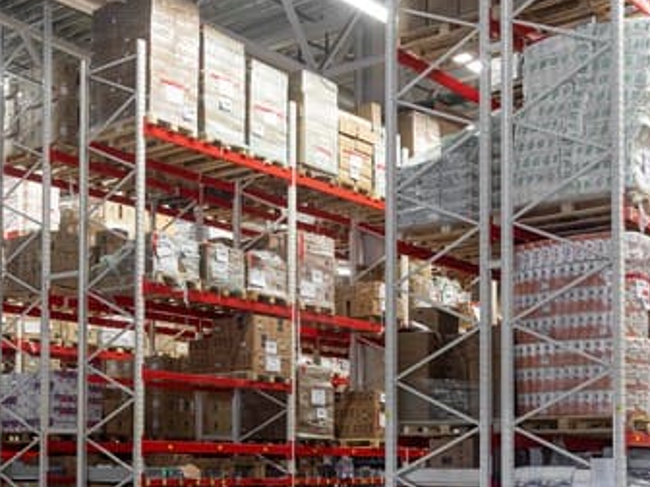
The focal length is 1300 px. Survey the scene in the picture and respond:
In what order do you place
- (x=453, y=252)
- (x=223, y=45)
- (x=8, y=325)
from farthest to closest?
(x=8, y=325) > (x=223, y=45) > (x=453, y=252)

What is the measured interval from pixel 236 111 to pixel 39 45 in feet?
19.3

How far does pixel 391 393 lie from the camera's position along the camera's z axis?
28.9 feet

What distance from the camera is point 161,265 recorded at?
11.6 meters

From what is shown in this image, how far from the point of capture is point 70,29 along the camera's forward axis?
17776 millimetres

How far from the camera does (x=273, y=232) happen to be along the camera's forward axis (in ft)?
44.8

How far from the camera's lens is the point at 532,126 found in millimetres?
8608

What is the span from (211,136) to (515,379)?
14.8 ft

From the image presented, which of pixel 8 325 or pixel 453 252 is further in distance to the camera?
pixel 8 325

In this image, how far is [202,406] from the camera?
42.2 feet

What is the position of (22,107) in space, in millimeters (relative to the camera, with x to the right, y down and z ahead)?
(-3053, -1375, 12972)

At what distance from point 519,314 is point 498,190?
0.93 meters

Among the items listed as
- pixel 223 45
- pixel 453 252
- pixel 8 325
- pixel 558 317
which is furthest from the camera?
pixel 8 325

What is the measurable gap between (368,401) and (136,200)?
3.69 m

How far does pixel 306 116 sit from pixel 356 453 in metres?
3.58

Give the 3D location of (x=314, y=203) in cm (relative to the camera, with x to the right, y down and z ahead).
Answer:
(-12, -44, 1451)

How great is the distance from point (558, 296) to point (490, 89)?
1469mm

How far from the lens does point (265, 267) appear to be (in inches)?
507

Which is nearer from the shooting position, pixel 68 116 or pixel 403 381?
pixel 403 381

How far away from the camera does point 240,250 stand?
42.4 feet

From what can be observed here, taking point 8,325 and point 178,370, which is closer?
point 178,370

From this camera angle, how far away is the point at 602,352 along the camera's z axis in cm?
816

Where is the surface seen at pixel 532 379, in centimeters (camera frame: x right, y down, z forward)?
(134, 88, 850)
